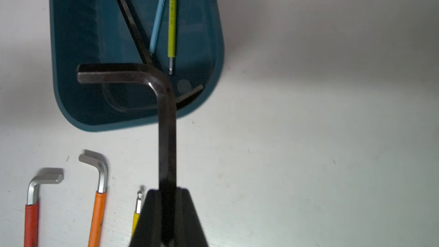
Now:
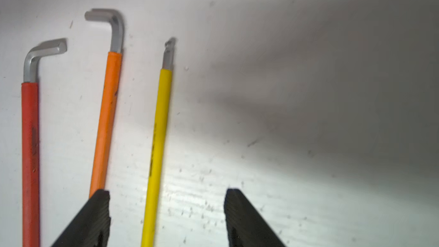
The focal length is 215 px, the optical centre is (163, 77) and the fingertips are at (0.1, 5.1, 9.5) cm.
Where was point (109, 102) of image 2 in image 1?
[95, 232]
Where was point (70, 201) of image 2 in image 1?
out of view
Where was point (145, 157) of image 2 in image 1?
out of view
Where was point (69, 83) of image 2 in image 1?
[64, 207]
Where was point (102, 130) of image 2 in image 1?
out of view
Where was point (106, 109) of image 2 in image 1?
[93, 238]
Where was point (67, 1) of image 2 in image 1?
[64, 131]
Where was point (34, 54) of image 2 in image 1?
[36, 182]
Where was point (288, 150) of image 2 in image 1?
out of view
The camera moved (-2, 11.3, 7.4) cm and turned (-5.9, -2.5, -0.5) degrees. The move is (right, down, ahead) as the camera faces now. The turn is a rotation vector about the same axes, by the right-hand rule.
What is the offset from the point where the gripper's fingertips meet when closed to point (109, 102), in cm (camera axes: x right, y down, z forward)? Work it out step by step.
In image 1: (95, 232)
Lens distortion: small, but non-square pixels can throw off triangulation
Estimated depth: about 17.7 cm
Right of the camera: about -4.5 cm
Down from the camera: about 1.9 cm
From the fingertips = (right, down, depth) - fingertips = (-4.5, 1.9, 17.7) - (0.1, 5.1, 9.5) = (-4.6, -3.2, 8.2) cm
Between the fingers? no
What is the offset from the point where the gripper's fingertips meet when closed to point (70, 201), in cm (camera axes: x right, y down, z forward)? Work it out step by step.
In image 1: out of view, so can't triangulate
Estimated depth: about 19.8 cm
Right of the camera: about -8.6 cm
Down from the camera: about 10.7 cm
From the fingertips = (right, down, depth) - fingertips = (-8.6, 10.7, 19.8) - (0.1, 5.1, 9.5) = (-8.7, 5.6, 10.3) cm
Between the fingers? no
